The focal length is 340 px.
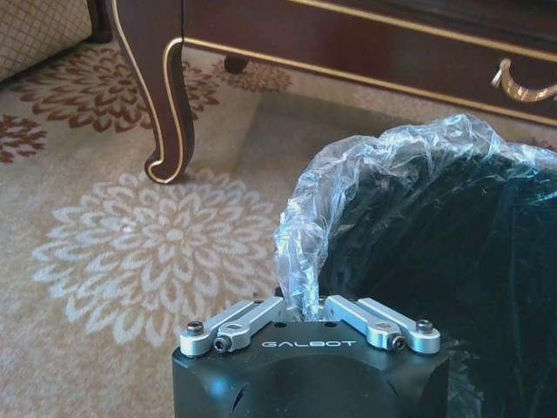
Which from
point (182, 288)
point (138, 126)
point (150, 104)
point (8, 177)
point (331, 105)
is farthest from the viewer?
point (331, 105)

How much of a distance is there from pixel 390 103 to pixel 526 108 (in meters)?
0.82

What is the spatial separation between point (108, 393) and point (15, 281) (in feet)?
0.82

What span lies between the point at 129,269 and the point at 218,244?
164 mm

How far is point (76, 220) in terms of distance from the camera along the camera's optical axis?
0.65 metres

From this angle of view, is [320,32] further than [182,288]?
No

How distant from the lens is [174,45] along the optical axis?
565 mm

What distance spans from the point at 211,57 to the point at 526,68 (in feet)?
3.67

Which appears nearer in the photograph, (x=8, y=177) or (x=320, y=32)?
(x=320, y=32)

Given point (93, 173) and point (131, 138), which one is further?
point (131, 138)

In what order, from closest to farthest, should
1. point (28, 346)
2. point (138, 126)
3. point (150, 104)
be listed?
point (28, 346) → point (150, 104) → point (138, 126)

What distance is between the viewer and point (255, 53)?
21.90 inches

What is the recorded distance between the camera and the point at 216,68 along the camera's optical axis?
129.0 centimetres

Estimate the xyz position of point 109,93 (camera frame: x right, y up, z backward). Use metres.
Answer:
(-0.509, 0.356, -1.013)

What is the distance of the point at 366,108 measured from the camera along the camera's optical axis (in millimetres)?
1274

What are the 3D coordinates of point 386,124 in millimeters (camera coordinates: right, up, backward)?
(374, 312, -1200)

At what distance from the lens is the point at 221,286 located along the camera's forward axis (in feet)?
1.97

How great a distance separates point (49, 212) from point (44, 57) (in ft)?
2.04

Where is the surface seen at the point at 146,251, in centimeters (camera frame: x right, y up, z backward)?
(-24.4, -7.0, -62.4)

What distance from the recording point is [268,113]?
109.9 centimetres

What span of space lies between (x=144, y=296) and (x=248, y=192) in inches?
13.26

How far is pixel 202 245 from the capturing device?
2.162 ft

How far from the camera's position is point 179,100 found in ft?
2.12
